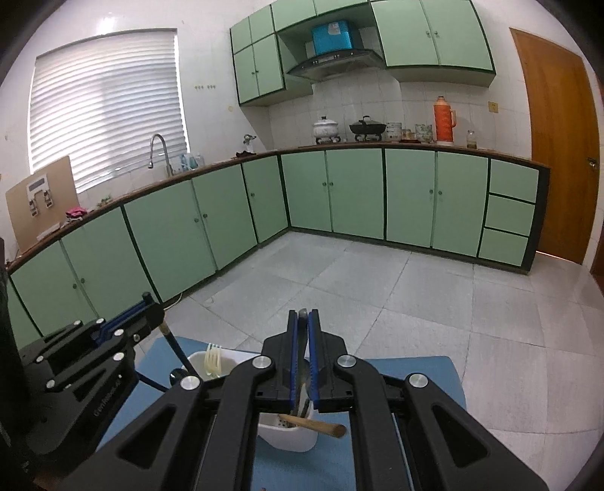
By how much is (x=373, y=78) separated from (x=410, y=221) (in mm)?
1332

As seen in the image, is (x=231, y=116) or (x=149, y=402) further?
(x=231, y=116)

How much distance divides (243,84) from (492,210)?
2.418 m

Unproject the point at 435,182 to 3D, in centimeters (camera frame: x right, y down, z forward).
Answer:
(85.0, -47.4, 124.7)

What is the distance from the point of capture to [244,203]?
66.52 inches

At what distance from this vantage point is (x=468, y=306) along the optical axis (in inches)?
39.01

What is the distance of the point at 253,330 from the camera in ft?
3.633

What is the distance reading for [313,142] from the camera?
2.195m

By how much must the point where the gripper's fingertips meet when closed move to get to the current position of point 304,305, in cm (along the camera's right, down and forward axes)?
(1.0, 22.5, 110.6)

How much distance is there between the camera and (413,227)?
148.6 cm

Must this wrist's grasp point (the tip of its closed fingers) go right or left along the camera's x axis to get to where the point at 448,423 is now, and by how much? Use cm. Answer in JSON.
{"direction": "right", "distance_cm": 4.1}

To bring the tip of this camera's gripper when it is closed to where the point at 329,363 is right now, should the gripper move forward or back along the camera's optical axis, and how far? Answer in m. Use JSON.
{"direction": "back", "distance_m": 0.052}

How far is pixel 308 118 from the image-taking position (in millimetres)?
2091

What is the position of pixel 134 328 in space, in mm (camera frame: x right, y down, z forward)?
(-107, 45, 115)

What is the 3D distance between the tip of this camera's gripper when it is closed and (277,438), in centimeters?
15.4

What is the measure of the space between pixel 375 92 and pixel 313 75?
1.865ft

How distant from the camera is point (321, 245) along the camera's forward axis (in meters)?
1.854

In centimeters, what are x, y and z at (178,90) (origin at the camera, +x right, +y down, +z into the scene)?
(-108.1, -146.5, 141.6)

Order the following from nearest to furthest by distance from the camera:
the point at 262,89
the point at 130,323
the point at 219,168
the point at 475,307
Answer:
1. the point at 130,323
2. the point at 475,307
3. the point at 219,168
4. the point at 262,89

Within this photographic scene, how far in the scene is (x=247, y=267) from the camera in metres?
1.694

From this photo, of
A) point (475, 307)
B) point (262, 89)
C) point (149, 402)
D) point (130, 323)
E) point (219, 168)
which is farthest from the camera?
point (262, 89)

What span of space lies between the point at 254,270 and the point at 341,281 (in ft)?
2.070

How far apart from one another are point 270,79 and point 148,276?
74.72 inches

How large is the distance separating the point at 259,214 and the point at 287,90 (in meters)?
1.182

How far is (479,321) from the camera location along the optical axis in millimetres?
880

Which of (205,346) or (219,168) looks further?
(219,168)

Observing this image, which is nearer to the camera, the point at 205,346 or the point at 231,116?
the point at 205,346
